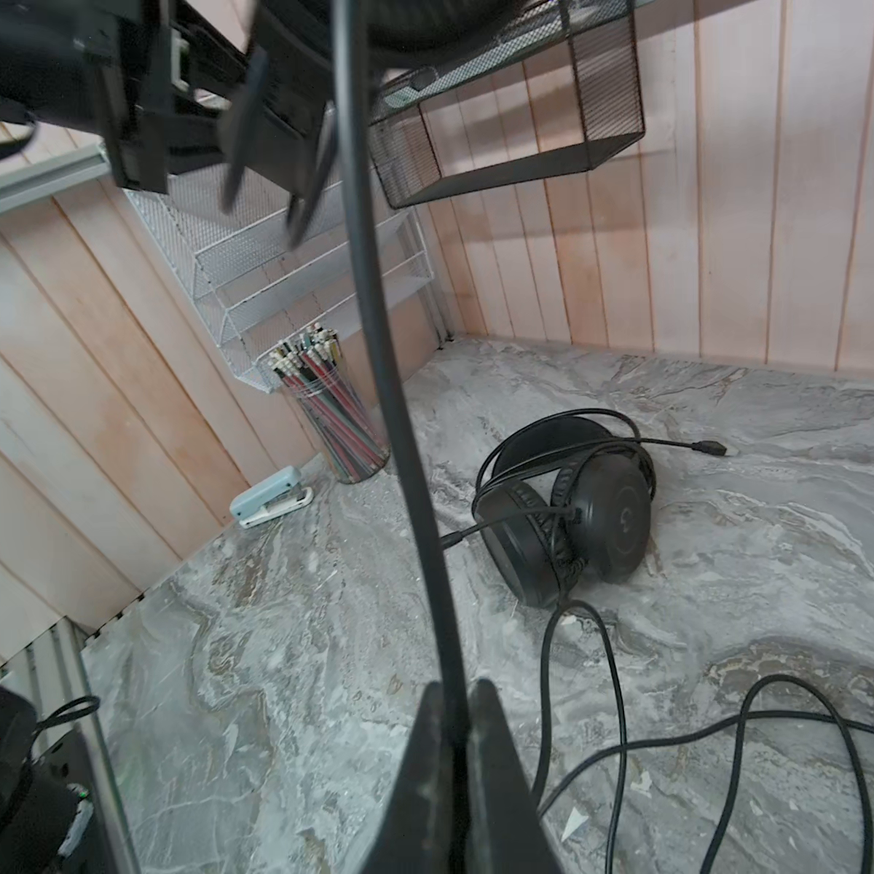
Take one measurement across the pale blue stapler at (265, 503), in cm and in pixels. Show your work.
Physical span ≈ 10.5 cm
Opposite edges: (235, 521), (302, 483)
Span in pixels = √((302 − 235)² + (521 − 483)²) = 77 px
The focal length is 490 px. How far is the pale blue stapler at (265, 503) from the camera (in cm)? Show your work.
Distance from the camera = focal length × physical span / span in pixels = 490 × 10.5 / 77 = 66.8 cm
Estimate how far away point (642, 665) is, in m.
0.358
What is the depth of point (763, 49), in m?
0.455
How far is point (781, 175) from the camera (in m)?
0.495
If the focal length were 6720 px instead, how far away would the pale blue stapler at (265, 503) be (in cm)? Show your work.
Distance from the camera = focal length × physical span / span in pixels = 6720 × 10.5 / 77 = 916.4 cm
